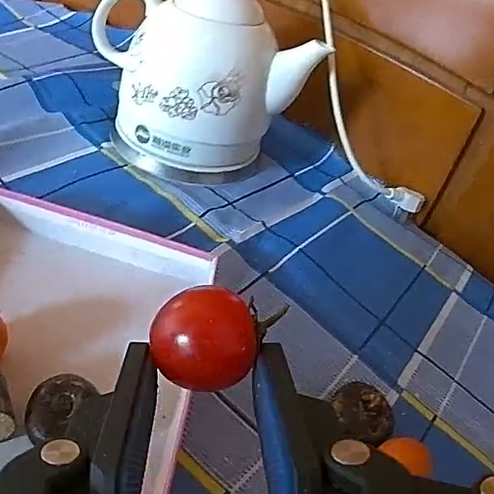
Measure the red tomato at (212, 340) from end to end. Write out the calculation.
Actual span ≈ 2.6 cm
Edges: (152, 321), (257, 355)
Span in pixels = √((257 - 152)² + (355 - 321)²) = 110 px
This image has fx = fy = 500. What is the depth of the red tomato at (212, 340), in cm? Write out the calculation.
Depth = focal length × actual span / span in pixels = 500 × 2.6 / 110 = 11.8 cm
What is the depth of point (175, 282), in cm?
35.0
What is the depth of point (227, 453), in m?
0.264
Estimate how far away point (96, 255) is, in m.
0.353
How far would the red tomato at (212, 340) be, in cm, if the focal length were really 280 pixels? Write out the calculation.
Depth = focal length × actual span / span in pixels = 280 × 2.6 / 110 = 6.6 cm
